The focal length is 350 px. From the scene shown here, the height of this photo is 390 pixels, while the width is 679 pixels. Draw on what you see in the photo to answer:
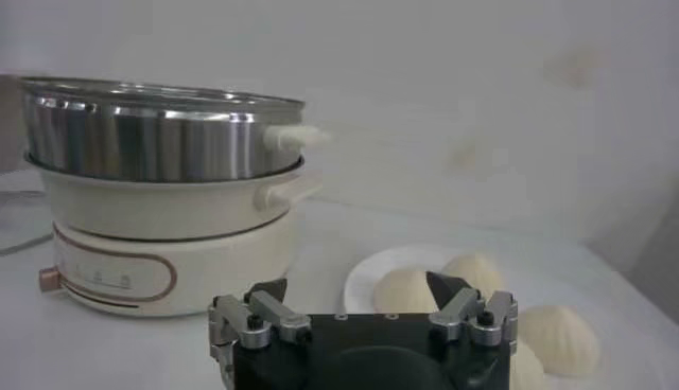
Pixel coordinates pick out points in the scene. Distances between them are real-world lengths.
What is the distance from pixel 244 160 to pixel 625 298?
543 millimetres

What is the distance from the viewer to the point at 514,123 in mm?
648

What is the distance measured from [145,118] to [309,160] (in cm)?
46.4

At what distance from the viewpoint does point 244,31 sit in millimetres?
705

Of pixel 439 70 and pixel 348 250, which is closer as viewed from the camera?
pixel 348 250

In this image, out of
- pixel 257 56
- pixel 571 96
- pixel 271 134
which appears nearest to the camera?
pixel 271 134

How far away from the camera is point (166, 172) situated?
297 mm

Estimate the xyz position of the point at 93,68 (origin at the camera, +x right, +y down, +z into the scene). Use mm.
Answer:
(-569, -298, 795)

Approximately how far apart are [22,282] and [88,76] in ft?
1.88

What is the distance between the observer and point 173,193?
12.07 inches

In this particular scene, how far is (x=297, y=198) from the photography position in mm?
367

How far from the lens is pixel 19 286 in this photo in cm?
39.3

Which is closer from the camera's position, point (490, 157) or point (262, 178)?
point (262, 178)

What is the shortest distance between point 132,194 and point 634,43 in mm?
772

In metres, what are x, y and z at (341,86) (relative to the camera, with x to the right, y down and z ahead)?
(-0.005, -0.220, 0.685)

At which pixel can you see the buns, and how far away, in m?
(404, 287), 0.381 m

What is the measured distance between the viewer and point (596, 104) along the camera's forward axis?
617mm

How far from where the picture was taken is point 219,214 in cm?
33.3
